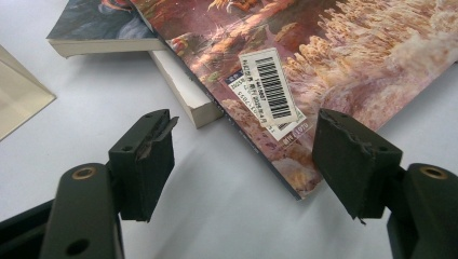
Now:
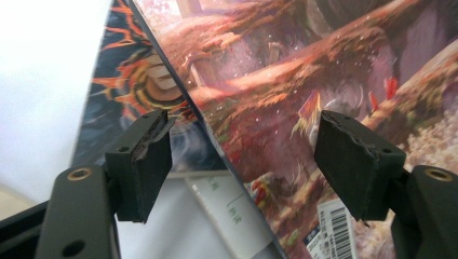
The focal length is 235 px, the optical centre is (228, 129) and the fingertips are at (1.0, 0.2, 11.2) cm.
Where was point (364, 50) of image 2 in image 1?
out of view
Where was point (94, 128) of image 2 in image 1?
[75, 11]
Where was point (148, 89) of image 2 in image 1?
out of view
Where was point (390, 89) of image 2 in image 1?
out of view
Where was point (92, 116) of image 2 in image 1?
[75, 3]
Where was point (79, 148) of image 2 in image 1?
[60, 23]
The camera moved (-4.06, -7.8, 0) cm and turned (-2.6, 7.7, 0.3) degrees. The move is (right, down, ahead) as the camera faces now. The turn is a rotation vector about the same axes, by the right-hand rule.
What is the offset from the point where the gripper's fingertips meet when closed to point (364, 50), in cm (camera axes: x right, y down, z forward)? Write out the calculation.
In image 1: out of view, so can't triangulate
Depth by eye ≈ 11.7 cm
Right of the camera = (x - centre x) × depth / focal length = (364 - 228) × 11.7 / 235 = 6.8 cm
Down from the camera = (y - centre y) × depth / focal length = (50 - 129) × 11.7 / 235 = -3.9 cm
Offset = (right, down, depth) - fingertips = (6.8, -3.9, 11.7) - (1.0, 0.2, 11.2) = (5.8, -4.1, 0.5) cm
Between the fingers? no
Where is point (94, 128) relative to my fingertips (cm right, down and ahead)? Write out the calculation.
In image 1: (75, 11)
Lens distortion: small
Without the rotation = (75, 11) rotated by (2.6, -7.7, -0.3) degrees = (20, -16)
Parallax in y = -16 - 128 = -144 px
Pixels from centre = -16 - 129 = -145 px
Depth = (focal length × move down - pixels from centre × move ahead) / parallax = (235 × (-7.8) - (-145) × 0) / (-144) = (-1833 - 0) / (-144) = -1833 / (-144) = 12.7 cm
Right of the camera = (x - centre x) × depth / focal length = (94 - 228) × 12.7 / 235 = -7.2 cm
Down from the camera = (y - centre y) × depth / focal length = (128 - 129) × 12.7 / 235 = -0.1 cm
Offset = (right, down, depth) - fingertips = (-7.2, -0.1, 12.7) - (1.0, 0.2, 11.2) = (-8.2, -0.3, 1.5) cm
Between the fingers? no
